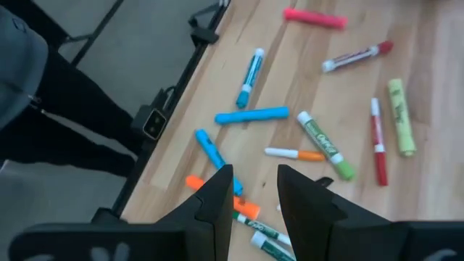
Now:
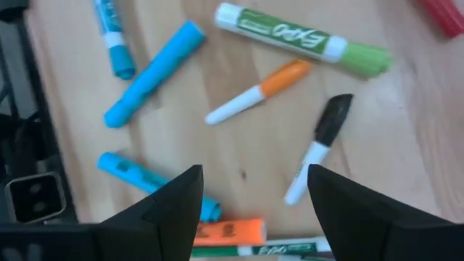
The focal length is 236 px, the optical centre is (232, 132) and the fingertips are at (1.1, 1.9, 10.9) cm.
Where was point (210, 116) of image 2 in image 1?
[267, 149]
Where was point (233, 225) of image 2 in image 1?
[245, 202]
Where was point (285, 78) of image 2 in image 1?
[310, 156]
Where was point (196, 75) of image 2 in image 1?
[272, 128]
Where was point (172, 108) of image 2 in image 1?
[251, 134]
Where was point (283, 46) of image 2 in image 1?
[318, 144]
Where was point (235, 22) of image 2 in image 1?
[305, 122]
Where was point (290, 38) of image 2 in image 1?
[323, 143]
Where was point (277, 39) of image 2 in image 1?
[317, 140]
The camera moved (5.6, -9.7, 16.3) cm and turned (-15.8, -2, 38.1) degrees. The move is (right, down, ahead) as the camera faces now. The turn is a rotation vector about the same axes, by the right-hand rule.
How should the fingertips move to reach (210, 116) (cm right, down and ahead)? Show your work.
Same point in image 1: (267, 149)
Lens distortion: small
Corrected for the turn = (267, 149) rotated by (15.8, 2, -38.1) degrees = (258, 59)
Shift in y = 59 - 116 = -57 px
Pixels from centre = 59 - 132 = -73 px
Depth = (focal length × move down - pixels from centre × move ahead) / shift = (236 × (-9.7) - (-73) × 16.3) / (-57) = (-2289.2 - (-1189.9)) / (-57) = -1099.3 / (-57) = 19.3 cm
Right of the camera = (x - centre x) × depth / focal length = (210 - 232) × 19.3 / 236 = -1.8 cm
Down from the camera = (y - centre y) × depth / focal length = (116 - 132) × 19.3 / 236 = -1.3 cm
From the fingertips = (right, down, depth) - fingertips = (-1.8, -1.3, 19.3) - (1.1, 1.9, 10.9) = (-2.9, -3.2, 8.4) cm
Between the fingers? no
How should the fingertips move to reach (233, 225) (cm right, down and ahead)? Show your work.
Same point in image 1: (245, 202)
Lens distortion: small
Corrected for the turn = (245, 202) rotated by (15.8, 2, -38.1) degrees = (271, 115)
Shift in y = 115 - 225 = -110 px
Pixels from centre = 115 - 132 = -17 px
Depth = (focal length × move down - pixels from centre × move ahead) / shift = (236 × (-9.7) - (-17) × 16.3) / (-110) = (-2289.2 - (-277.1)) / (-110) = -2012.1 / (-110) = 18.3 cm
Right of the camera = (x - centre x) × depth / focal length = (233 - 232) × 18.3 / 236 = 0.1 cm
Down from the camera = (y - centre y) × depth / focal length = (225 - 132) × 18.3 / 236 = 7.2 cm
From the fingertips = (right, down, depth) - fingertips = (0.1, 7.2, 18.3) - (1.1, 1.9, 10.9) = (-1.0, 5.3, 7.4) cm
Between the fingers? no
